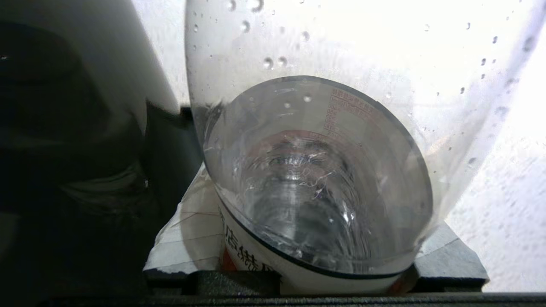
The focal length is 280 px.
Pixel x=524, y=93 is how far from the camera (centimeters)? Around 25cm.
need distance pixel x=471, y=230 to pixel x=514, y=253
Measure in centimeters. Around 3cm.
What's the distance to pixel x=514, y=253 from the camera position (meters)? Around 0.18m.
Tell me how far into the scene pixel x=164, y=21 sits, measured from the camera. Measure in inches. Around 12in.
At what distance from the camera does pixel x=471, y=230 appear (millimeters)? Around 188mm.
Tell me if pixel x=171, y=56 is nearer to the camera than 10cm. No.
